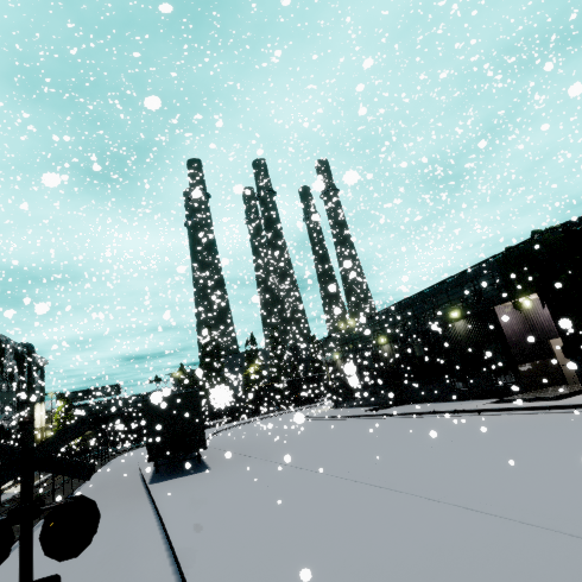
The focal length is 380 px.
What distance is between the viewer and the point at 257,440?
98.0 feet

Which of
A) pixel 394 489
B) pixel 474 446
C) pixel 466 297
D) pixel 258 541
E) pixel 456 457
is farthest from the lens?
pixel 466 297

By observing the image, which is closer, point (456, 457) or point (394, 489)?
point (394, 489)

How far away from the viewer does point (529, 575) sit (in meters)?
5.04

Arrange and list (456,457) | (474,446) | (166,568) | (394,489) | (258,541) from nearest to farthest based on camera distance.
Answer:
(258,541) < (166,568) < (394,489) < (456,457) < (474,446)

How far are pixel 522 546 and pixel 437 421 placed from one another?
670 inches

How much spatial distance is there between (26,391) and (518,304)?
58.6 metres

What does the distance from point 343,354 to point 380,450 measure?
25.4m

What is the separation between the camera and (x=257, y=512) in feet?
31.8

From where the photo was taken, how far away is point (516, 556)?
218 inches

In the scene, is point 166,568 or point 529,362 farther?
point 529,362

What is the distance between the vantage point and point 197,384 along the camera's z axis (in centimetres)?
7459

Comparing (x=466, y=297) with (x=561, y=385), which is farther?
(x=466, y=297)

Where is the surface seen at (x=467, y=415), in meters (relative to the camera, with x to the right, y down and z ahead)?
(9.29, 6.60, 21.54)

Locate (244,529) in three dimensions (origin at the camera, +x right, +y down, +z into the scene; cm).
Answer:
(-108, 522, 860)

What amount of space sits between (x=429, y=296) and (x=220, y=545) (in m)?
24.2

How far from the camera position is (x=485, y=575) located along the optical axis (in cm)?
520

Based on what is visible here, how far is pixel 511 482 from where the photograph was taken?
31.0 feet

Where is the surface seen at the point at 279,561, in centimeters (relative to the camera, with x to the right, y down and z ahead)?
(-23, 453, 665)

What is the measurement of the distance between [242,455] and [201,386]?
56742mm

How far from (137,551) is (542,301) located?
69.7 feet

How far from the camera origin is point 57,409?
61216 millimetres

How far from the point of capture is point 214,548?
7.75 m
